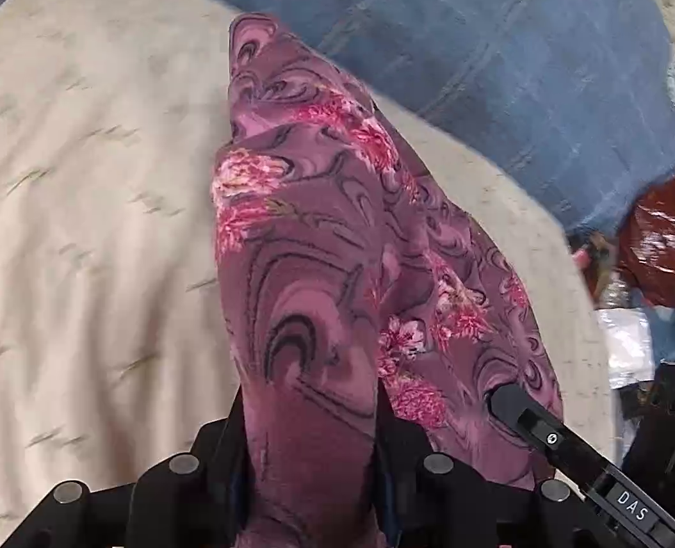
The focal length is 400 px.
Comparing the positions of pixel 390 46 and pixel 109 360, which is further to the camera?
pixel 390 46

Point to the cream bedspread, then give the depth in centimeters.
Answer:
(11, 251), 13.2 centimeters

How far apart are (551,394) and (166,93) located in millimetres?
298

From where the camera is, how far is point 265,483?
0.084 meters

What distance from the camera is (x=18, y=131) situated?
14.9cm

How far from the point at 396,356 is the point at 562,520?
93 millimetres

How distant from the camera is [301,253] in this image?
10.2 cm

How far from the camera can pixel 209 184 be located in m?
0.211

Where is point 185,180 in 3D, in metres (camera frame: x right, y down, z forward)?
(-0.084, -0.053, 0.203)

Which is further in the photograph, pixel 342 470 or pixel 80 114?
pixel 80 114

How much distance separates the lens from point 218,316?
16.8 centimetres

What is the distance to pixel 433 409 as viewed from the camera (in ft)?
0.480

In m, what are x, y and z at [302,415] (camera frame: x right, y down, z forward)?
(-0.008, 0.033, 0.087)

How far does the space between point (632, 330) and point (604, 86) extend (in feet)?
1.290

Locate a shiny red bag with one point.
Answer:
(672,239)

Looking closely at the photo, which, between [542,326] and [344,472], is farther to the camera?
[542,326]

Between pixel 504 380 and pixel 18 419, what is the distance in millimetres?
219

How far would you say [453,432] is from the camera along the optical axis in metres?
0.148

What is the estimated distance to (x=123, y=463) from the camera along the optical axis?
13.2cm
